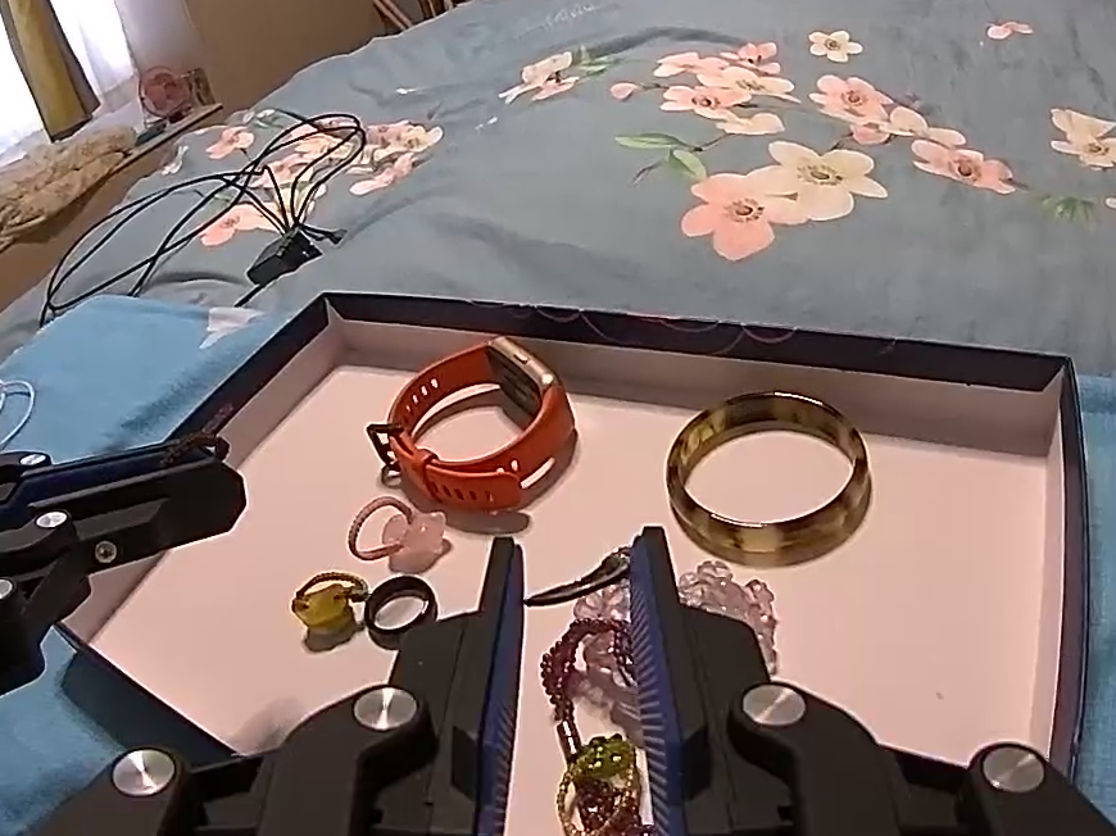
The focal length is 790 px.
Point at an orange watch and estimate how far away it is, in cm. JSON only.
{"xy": [477, 484], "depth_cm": 24.5}
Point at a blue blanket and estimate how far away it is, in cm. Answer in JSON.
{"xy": [948, 107], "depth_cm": 67.4}
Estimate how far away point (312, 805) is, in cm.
6.1
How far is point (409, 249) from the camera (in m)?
0.556
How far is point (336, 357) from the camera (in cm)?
34.9
